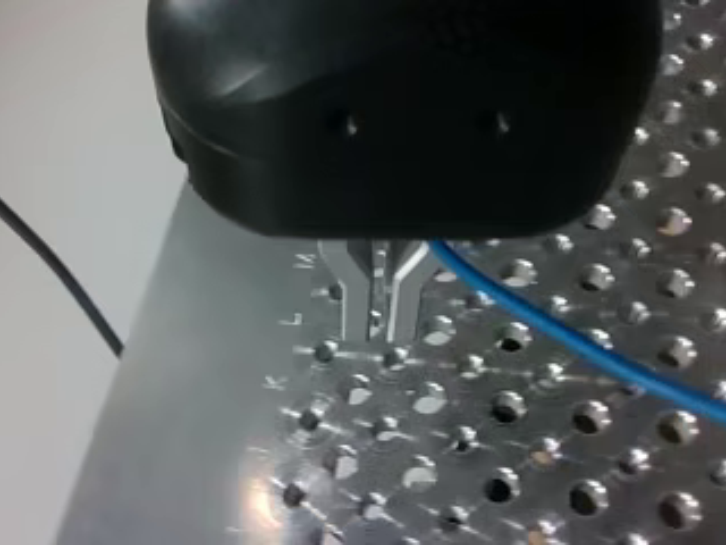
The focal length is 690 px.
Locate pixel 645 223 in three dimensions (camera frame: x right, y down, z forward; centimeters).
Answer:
(8.0, -1.4, 20.2)

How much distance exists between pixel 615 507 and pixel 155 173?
0.579 ft

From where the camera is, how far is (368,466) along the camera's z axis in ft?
0.582

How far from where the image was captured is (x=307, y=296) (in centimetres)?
20.5

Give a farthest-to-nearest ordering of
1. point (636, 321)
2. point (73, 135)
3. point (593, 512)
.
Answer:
point (73, 135)
point (636, 321)
point (593, 512)

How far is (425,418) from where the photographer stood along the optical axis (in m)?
0.182

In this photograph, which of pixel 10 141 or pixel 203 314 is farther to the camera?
pixel 10 141

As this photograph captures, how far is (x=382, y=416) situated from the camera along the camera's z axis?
0.184 meters

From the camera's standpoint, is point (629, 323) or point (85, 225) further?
point (85, 225)

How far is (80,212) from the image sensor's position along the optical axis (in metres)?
0.235

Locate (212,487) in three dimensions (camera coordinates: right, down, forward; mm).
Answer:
(-40, 57, 180)

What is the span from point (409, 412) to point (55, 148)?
0.166 metres

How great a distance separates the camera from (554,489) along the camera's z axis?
0.555 ft

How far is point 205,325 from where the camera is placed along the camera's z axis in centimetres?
20.5

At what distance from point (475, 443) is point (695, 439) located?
52 mm

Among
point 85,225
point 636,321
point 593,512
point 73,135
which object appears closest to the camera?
point 593,512

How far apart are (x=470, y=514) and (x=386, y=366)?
1.75 inches

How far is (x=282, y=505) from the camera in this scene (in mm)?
175

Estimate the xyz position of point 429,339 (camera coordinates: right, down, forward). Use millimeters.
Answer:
(19, 19, 193)

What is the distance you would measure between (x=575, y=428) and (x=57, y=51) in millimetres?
244

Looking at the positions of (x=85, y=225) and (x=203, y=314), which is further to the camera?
(x=85, y=225)

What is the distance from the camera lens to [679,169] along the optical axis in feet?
0.684

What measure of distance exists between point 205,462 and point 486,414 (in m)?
0.076
